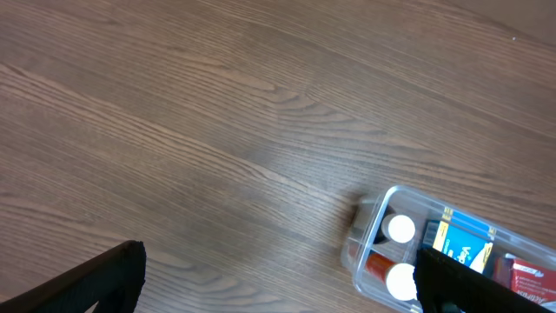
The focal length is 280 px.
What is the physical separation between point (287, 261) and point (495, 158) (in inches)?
14.43

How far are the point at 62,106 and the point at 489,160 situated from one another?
65.3 centimetres

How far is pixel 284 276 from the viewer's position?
0.40m

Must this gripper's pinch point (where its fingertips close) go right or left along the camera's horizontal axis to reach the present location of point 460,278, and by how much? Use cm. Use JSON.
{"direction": "right", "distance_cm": 4.8}

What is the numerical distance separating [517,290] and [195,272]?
16.27 inches

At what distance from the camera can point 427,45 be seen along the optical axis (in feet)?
1.52

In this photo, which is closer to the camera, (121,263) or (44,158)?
(121,263)

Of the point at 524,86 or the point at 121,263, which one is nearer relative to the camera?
the point at 121,263

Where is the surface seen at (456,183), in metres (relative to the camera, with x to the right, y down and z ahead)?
(0.276, 0.040, 0.436)

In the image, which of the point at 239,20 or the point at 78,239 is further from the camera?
the point at 239,20

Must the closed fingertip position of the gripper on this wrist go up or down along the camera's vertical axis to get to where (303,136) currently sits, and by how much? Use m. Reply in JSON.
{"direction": "up", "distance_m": 0.064}

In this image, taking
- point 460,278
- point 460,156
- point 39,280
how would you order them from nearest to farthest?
1. point 460,278
2. point 39,280
3. point 460,156

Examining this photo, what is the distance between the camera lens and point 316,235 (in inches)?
16.08

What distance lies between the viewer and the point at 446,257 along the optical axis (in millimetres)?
82

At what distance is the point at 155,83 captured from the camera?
0.42m

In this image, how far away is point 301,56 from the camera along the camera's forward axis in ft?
1.45

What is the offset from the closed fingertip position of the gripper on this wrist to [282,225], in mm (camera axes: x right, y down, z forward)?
(6, 64, 311)

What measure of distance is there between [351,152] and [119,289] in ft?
1.26

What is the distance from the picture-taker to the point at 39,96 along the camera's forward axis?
0.40m

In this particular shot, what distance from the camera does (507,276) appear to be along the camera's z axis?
0.36 meters

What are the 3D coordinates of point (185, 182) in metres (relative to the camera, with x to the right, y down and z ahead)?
(-0.134, 0.035, 0.403)

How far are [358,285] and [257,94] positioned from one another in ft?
0.95

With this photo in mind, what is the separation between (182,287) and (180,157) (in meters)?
0.18

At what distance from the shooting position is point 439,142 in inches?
17.41

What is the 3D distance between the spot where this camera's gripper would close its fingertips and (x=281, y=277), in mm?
331

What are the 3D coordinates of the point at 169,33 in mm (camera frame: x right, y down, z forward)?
(-168, -190, 429)

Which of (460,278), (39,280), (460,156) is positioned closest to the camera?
(460,278)
